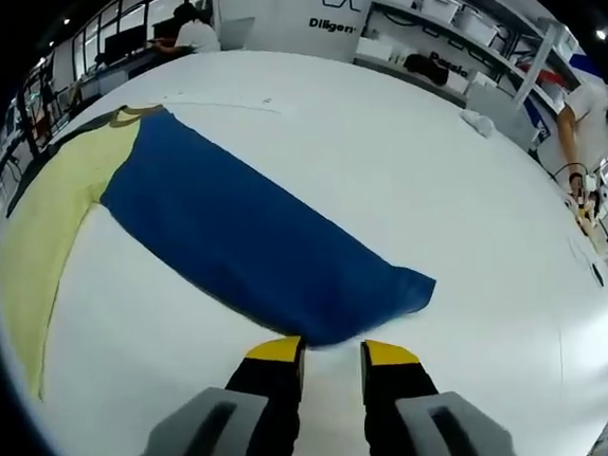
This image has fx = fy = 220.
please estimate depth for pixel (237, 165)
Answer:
202 millimeters.
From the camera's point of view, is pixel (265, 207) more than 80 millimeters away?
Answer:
Yes.
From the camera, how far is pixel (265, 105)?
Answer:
309 millimeters.
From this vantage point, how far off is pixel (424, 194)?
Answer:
222 millimeters.
